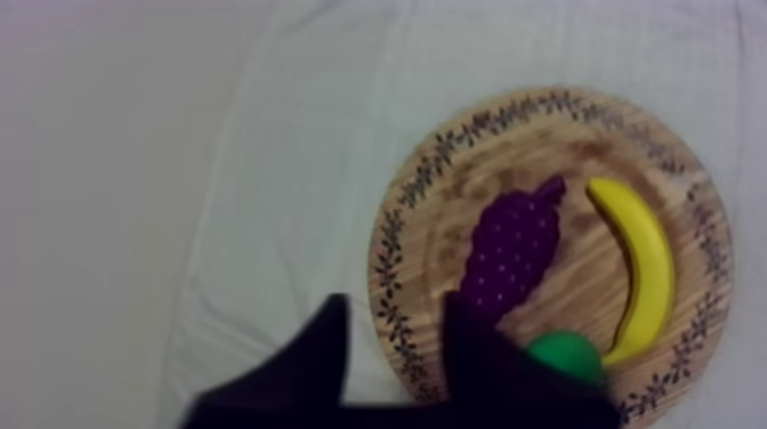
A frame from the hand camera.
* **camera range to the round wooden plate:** 400 millimeters
